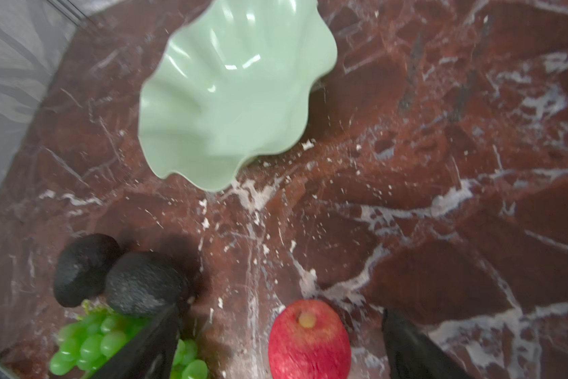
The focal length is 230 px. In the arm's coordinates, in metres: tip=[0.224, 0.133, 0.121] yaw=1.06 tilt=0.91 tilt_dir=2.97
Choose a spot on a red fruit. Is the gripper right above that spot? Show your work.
Red fruit: pixel (309, 351)
Going straight down, the gripper lands at: (322, 301)
Error right in the picture ≈ -0.006 m
Error up in the picture ≈ -0.025 m
Picture right, in the arm's axes = (cos(yaw), sin(yaw)) = (cos(1.06), sin(1.06)) = (0.489, 0.872)
Picture up, in the arm's axes = (-sin(yaw), cos(yaw)) = (-0.872, 0.489)
Move = error right × picture right + error up × picture up = -0.006 × (0.489, 0.872) + (-0.025) × (-0.872, 0.489) = (0.019, -0.017) m
Target = tip + move = (0.224, 0.133) + (0.019, -0.017) = (0.243, 0.116) m
Length of the move = √(0.019² + (-0.017)²) = 0.025 m
Lined up (within 0.02 m)? 0.025 ≥ 0.02, so no
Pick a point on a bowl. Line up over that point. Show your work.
Bowl: pixel (223, 104)
Going straight down, the gripper lands at: (322, 301)
Error right in the picture ≈ -0.117 m
Error up in the picture ≈ 0.217 m
Picture right, in the arm's axes = (cos(yaw), sin(yaw)) = (cos(1.06), sin(1.06)) = (0.489, 0.872)
Picture up, in the arm's axes = (-sin(yaw), cos(yaw)) = (-0.872, 0.489)
Move = error right × picture right + error up × picture up = -0.117 × (0.489, 0.872) + 0.217 × (-0.872, 0.489) = (-0.246, 0.004) m
Target = tip + move = (0.224, 0.133) + (-0.246, 0.004) = (-0.022, 0.137) m
Length of the move = √((-0.246)² + 0.004²) = 0.246 m
Lined up already (within 0.02 m)? 0.246 ≥ 0.02, so no
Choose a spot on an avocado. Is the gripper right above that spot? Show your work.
Avocado: pixel (86, 261)
Going straight down, the gripper lands at: (322, 301)
Error right in the picture ≈ -0.260 m
Error up in the picture ≈ 0.035 m
Picture right, in the arm's axes = (cos(yaw), sin(yaw)) = (cos(1.06), sin(1.06)) = (0.489, 0.872)
Picture up, in the arm's axes = (-sin(yaw), cos(yaw)) = (-0.872, 0.489)
Move = error right × picture right + error up × picture up = -0.260 × (0.489, 0.872) + 0.035 × (-0.872, 0.489) = (-0.158, -0.210) m
Target = tip + move = (0.224, 0.133) + (-0.158, -0.210) = (0.066, -0.077) m
Length of the move = √((-0.158)² + (-0.210)²) = 0.263 m
Lined up (within 0.02 m)? 0.263 ≥ 0.02, so no
